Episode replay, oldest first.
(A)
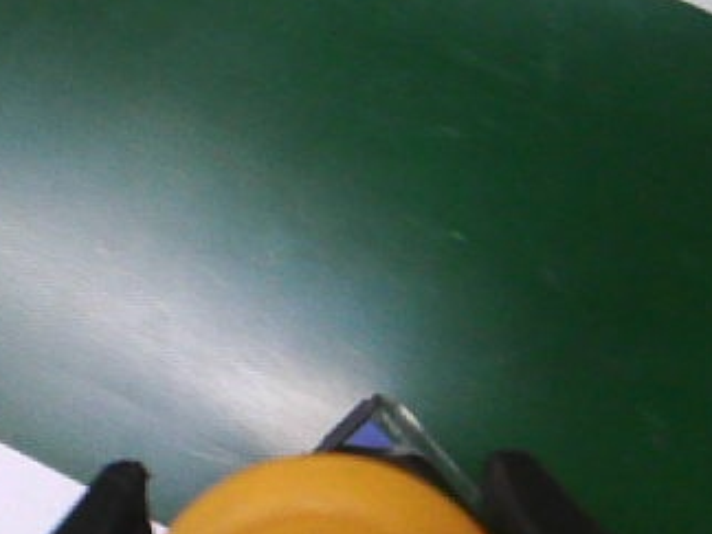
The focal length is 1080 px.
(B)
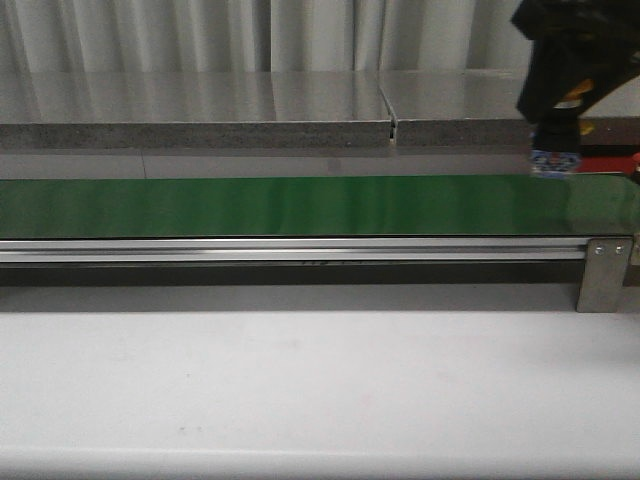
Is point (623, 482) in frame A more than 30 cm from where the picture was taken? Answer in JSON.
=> {"value": false}
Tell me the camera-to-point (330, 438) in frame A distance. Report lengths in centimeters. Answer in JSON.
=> {"value_cm": 21.8}
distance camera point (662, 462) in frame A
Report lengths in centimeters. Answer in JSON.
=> {"value_cm": 21.8}
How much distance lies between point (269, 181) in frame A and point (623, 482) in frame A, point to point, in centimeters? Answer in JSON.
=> {"value_cm": 9.4}
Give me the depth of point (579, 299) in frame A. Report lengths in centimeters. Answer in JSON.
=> {"value_cm": 22.4}
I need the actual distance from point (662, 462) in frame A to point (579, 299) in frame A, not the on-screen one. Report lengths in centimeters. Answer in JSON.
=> {"value_cm": 3.6}
